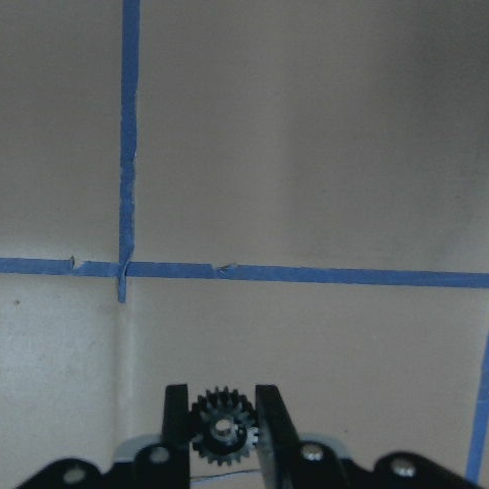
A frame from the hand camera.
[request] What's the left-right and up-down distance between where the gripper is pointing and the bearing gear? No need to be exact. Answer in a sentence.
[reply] The end effector points straight at the bearing gear after shifting 1mm to the right and 10mm up.
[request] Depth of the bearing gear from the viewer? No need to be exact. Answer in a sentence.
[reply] Seen from the camera, the bearing gear lies at a depth of 143mm.
